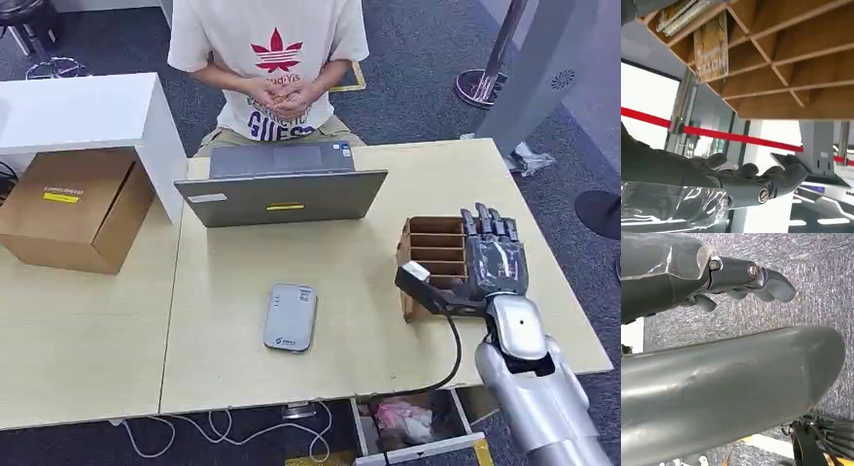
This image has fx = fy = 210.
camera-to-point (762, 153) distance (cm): 333
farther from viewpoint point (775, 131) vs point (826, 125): point (775, 131)
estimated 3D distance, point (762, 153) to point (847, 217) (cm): 486
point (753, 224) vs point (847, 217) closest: point (753, 224)
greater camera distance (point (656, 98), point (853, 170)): point (853, 170)
